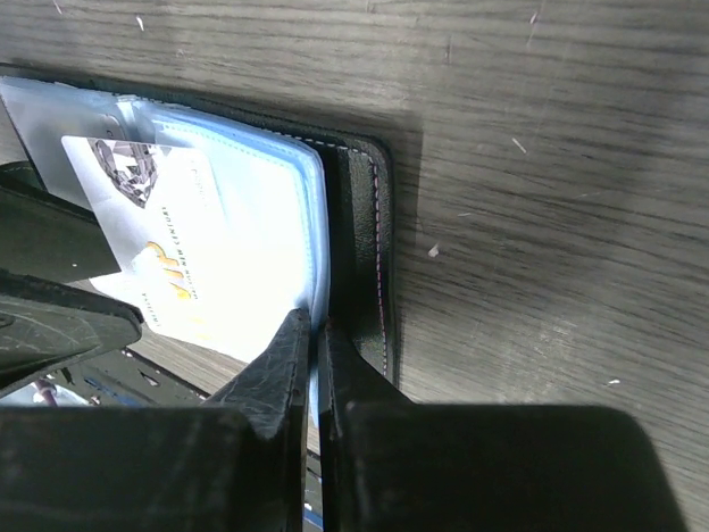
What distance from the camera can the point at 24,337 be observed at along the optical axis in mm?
137

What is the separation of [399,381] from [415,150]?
78mm

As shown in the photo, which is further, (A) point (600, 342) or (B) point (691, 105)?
(A) point (600, 342)

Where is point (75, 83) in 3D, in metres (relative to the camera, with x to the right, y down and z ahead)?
(-0.090, -0.059, 0.153)

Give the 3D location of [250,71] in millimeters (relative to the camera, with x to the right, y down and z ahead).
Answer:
(-25, -46, 116)

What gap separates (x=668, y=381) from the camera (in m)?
0.107

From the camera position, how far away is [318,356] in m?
0.106

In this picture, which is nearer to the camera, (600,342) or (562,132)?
(562,132)

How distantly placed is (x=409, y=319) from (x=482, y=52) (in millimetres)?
72

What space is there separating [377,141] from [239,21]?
42 mm

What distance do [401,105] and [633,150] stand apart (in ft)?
0.140

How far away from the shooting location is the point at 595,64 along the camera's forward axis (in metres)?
0.080

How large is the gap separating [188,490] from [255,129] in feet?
0.339

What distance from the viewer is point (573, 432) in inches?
1.36

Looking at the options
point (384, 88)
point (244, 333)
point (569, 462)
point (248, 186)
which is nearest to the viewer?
point (569, 462)

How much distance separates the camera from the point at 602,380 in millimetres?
115

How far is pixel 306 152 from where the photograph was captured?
111mm

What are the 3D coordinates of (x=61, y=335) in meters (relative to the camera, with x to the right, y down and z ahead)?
(-0.087, 0.021, 0.141)

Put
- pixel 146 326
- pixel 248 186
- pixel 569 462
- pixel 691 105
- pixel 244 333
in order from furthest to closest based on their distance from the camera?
pixel 146 326 → pixel 244 333 → pixel 248 186 → pixel 691 105 → pixel 569 462

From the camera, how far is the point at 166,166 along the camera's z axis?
5.36 inches

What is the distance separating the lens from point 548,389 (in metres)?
0.125

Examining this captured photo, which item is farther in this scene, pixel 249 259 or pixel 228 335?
pixel 228 335
